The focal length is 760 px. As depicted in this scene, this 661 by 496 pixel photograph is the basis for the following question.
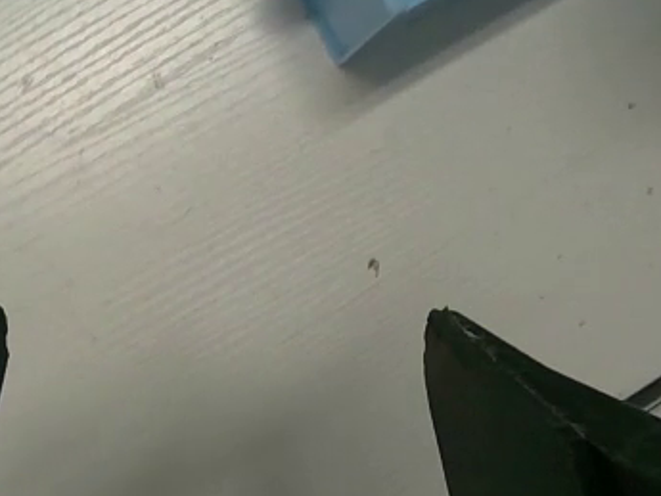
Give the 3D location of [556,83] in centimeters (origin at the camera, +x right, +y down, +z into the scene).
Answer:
(8.8, -6.5, 30.8)

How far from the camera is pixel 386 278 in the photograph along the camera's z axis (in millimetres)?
297

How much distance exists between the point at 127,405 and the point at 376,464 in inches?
3.92

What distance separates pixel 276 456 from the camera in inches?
11.43

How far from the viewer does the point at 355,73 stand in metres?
0.29

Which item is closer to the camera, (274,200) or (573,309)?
(274,200)

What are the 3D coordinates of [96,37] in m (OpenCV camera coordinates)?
(-0.087, -0.078, 0.270)

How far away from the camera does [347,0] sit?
0.24 metres

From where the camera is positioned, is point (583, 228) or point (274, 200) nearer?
point (274, 200)

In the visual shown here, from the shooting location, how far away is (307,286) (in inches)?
11.43

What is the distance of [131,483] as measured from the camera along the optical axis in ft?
0.92

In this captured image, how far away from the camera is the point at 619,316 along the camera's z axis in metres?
0.32

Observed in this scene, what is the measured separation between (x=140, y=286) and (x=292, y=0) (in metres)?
0.12

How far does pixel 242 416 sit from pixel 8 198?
12.0 centimetres

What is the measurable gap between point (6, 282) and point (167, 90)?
93 millimetres

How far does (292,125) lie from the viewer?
0.29 meters

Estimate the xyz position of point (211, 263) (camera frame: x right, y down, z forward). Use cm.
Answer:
(-4.5, 0.6, 28.2)

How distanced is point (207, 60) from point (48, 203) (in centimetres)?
8.0

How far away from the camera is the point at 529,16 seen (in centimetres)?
30.5

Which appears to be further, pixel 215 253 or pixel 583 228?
pixel 583 228

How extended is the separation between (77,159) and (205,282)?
0.218 ft
